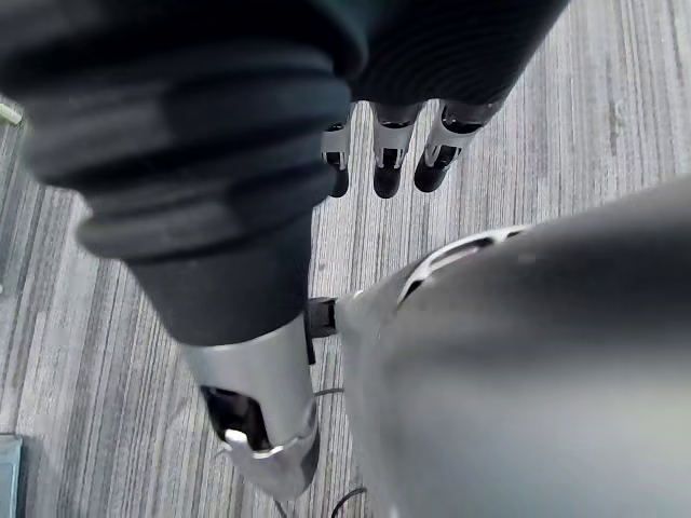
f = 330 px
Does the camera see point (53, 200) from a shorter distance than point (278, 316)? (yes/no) no
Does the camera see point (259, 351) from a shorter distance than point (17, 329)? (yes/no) yes
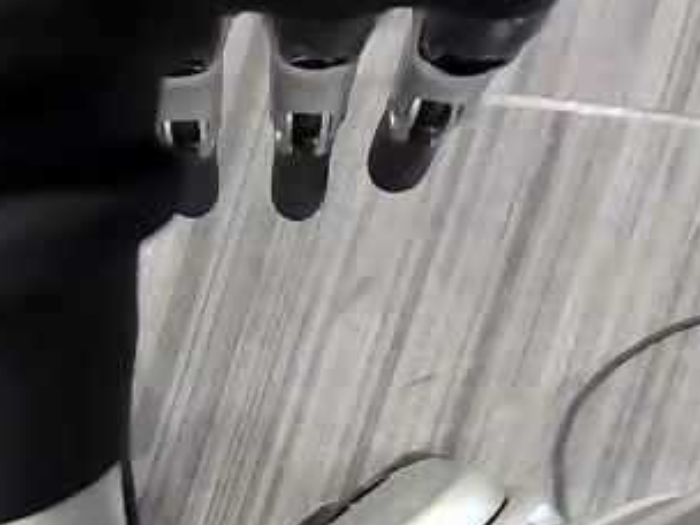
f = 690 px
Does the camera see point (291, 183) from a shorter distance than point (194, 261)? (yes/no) yes
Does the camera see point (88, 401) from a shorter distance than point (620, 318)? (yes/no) yes
